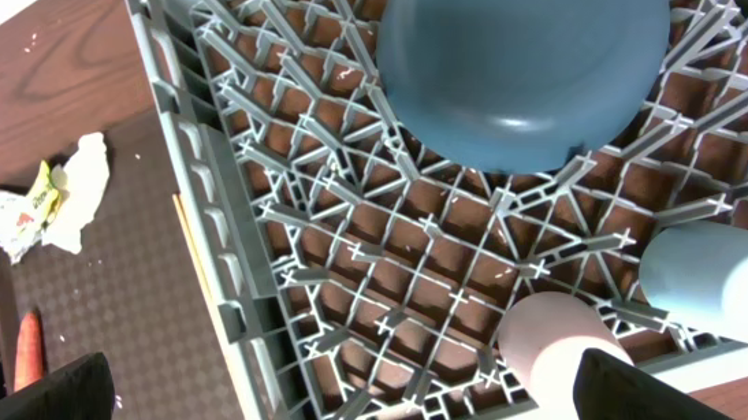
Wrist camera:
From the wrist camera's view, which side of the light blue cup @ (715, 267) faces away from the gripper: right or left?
Right.
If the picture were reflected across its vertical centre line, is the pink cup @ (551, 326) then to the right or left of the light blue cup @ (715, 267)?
Right.
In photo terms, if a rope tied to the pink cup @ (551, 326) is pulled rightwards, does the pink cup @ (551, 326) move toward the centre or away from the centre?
Away from the centre.
